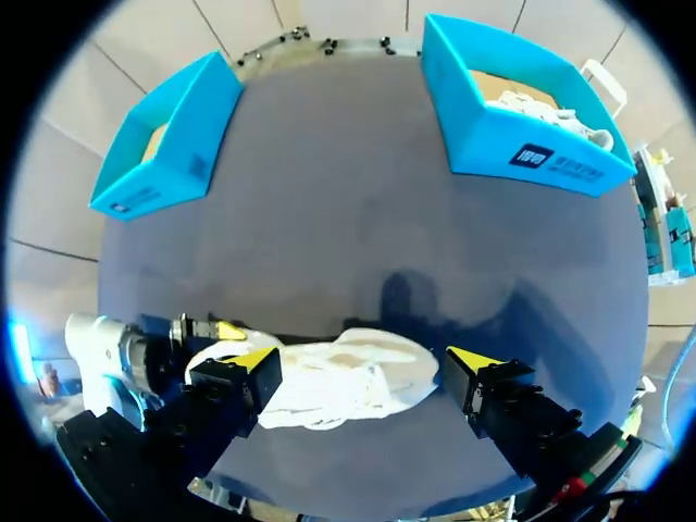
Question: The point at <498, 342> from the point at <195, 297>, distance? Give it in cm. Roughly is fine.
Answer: Around 47cm

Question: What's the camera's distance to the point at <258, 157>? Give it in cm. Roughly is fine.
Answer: Around 32cm

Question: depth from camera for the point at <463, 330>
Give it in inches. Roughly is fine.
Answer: Around 11in

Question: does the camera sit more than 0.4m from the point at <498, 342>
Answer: No

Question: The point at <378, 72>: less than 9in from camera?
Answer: No

